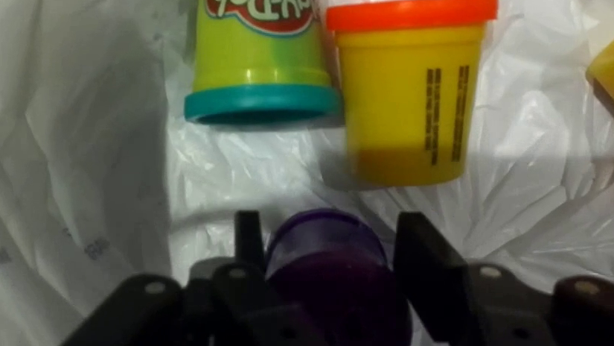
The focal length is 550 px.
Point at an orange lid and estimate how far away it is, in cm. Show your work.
Position in the image: (442, 12)
Edges: (327, 19), (497, 8)
Size in the image = sqrt((497 - 327)^2 + (19 - 8)^2) = 170 px
Physical size ≈ 4.8 cm
Distance = focal length * physical size / size in the image = 550 * 4.8 / 170 = 15.5 cm
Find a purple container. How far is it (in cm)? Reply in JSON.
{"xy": [330, 274], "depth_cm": 14.8}
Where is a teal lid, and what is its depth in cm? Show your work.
Position in the image: (257, 103)
Edges: (184, 104), (341, 104)
Size in the image = 341 - 184 = 157 px
Physical size ≈ 4.8 cm
Distance = focal length * physical size / size in the image = 550 * 4.8 / 157 = 16.8 cm
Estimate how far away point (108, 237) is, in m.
0.205
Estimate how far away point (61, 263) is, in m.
0.188
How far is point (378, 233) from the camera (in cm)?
20.1
